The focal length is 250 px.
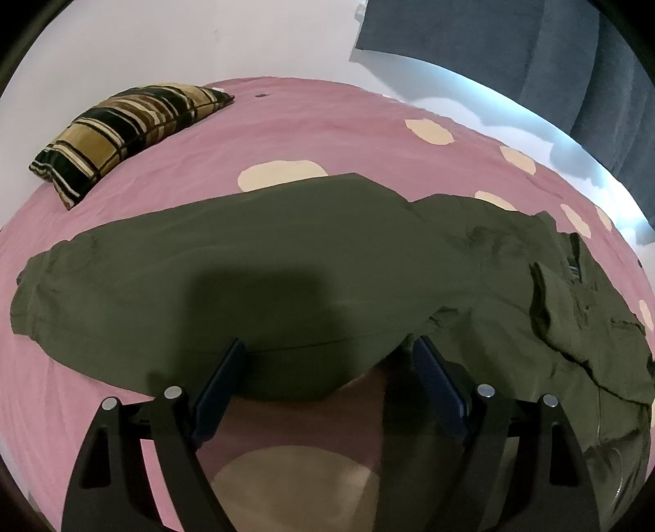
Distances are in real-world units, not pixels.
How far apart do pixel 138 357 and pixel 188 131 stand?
397 millimetres

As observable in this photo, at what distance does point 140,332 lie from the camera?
0.120 meters

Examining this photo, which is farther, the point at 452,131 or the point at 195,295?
the point at 452,131

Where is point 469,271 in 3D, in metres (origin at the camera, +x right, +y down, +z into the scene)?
(0.113, 0.000, 0.184)

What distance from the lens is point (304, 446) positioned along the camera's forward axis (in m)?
0.104

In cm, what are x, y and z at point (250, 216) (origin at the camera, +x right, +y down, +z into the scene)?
(-6.5, -4.4, 19.2)

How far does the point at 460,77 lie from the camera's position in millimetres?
533

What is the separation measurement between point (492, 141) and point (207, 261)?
66.8 cm

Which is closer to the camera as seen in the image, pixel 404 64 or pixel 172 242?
pixel 172 242

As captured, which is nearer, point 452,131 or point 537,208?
point 537,208

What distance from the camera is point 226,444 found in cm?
9.8

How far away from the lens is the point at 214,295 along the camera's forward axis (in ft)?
0.475

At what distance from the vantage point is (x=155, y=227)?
0.589ft

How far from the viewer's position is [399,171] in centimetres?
29.7

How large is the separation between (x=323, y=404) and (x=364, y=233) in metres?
0.125

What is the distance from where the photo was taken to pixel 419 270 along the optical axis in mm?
172

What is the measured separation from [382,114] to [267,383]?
19.78 inches

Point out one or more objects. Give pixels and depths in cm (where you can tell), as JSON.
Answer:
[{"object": "striped cushion", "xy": [123, 131]}, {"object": "olive-green garment", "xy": [254, 278], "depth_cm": 15.5}, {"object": "pink bedspread", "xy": [327, 135], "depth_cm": 34.0}]
